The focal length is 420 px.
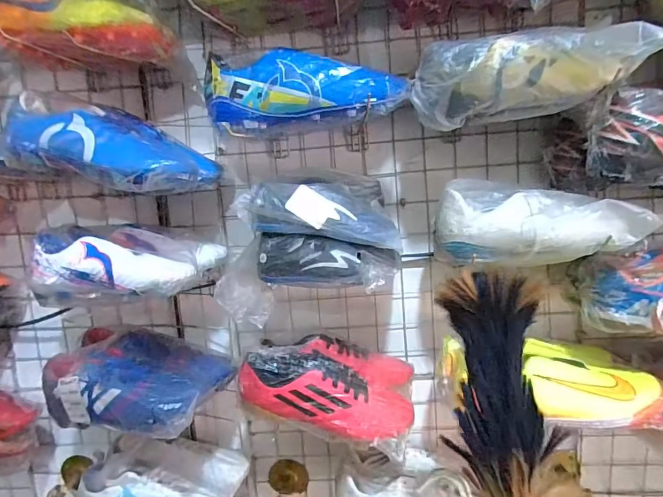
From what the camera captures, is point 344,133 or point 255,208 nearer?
point 255,208

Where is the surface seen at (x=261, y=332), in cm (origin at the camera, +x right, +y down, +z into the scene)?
(-12.6, 15.1, 74.7)

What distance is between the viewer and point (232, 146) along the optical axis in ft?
2.306

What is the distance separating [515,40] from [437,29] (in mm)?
191

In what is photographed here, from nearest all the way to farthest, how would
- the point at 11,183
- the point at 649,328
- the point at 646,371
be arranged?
1. the point at 649,328
2. the point at 646,371
3. the point at 11,183

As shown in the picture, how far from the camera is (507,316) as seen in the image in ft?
1.126

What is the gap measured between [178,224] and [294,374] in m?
0.335

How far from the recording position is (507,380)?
0.328 metres

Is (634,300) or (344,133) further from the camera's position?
(344,133)

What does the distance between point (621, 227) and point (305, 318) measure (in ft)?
1.587

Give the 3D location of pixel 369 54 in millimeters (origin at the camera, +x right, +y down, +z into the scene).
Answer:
(61, -309, 663)

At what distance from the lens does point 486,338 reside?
1.143 ft

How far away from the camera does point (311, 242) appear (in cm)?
55.0

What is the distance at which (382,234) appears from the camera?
55.0 centimetres

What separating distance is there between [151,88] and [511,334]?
2.152 ft

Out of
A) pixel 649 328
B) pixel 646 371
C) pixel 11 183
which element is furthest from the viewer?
pixel 11 183

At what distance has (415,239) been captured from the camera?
0.703 meters

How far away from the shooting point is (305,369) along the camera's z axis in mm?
573

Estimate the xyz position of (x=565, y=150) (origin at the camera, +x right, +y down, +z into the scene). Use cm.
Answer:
(33.5, -14.0, 59.6)

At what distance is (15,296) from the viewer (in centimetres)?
74.0

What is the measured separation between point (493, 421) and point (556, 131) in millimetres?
477

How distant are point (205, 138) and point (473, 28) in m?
0.465

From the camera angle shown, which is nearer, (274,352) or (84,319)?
(274,352)
